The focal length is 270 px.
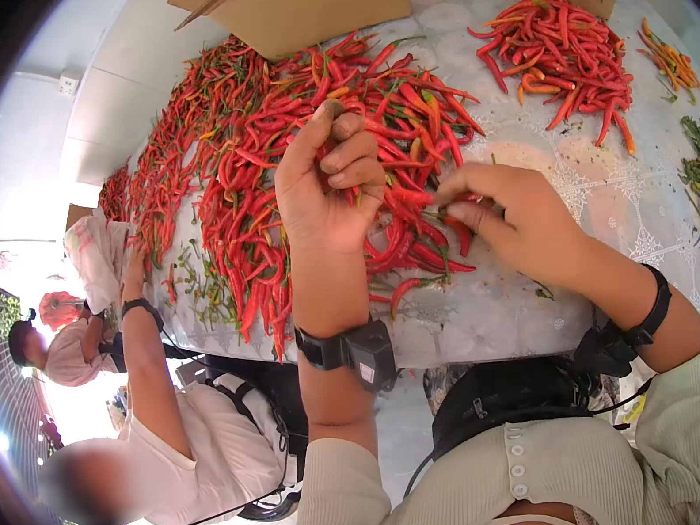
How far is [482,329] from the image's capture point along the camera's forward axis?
0.234m

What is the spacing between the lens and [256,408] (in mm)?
561

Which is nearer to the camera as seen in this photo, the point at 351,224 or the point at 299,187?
the point at 299,187

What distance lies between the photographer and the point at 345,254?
0.669 ft

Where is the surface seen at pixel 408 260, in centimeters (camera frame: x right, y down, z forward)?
(5.5, -0.2, 25.6)

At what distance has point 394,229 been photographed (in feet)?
0.863

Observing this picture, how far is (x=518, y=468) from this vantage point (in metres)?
0.148

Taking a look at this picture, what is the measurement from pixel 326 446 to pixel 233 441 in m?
0.368

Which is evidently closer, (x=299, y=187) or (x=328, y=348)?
(x=299, y=187)

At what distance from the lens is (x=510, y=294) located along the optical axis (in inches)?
8.80

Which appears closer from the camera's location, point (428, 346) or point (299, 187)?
point (299, 187)

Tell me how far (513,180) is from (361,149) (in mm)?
104

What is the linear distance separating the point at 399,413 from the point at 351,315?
1.029 m

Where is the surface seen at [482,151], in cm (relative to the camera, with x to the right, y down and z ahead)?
(13.2, -11.6, 23.9)

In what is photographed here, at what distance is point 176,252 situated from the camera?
0.490m

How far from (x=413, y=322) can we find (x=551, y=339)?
145 mm

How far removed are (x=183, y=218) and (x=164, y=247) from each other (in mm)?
92

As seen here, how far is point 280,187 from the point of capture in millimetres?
177

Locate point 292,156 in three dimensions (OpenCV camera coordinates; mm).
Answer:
(-39, -70, 168)

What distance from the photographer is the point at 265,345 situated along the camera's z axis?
35.6 centimetres

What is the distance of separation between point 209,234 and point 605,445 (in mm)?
550
